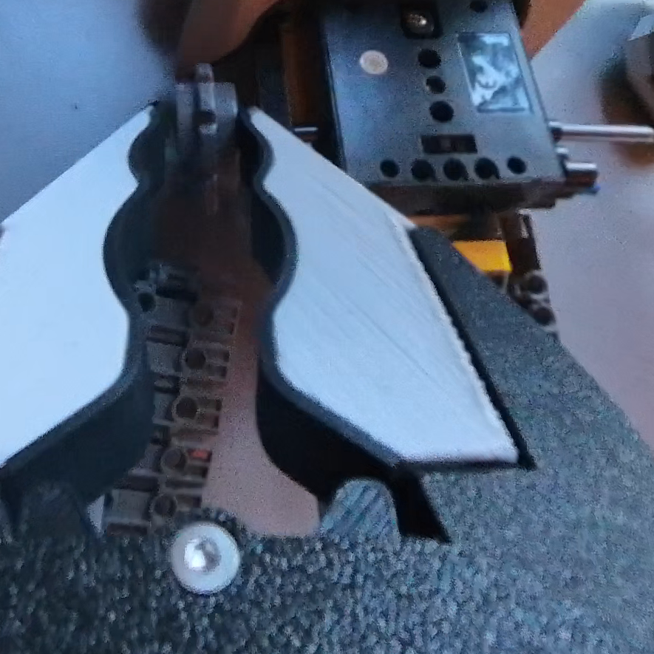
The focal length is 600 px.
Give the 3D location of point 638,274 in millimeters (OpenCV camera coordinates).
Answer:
(124, -27, 277)

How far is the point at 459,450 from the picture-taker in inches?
2.91

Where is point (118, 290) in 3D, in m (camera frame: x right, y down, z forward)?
(-0.031, -0.005, 0.085)

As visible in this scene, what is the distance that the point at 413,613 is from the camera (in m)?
0.06

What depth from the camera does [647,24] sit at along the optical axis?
267 millimetres

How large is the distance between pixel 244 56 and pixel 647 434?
20.4cm

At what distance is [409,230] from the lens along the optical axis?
3.95 inches

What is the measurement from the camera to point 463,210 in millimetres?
163

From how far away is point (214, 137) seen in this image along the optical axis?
13.4cm

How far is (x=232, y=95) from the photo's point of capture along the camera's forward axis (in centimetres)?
13.5

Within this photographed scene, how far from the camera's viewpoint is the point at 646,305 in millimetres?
276

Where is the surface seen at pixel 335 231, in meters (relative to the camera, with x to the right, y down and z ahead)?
(0.001, -0.016, 0.098)

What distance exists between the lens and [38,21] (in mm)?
155
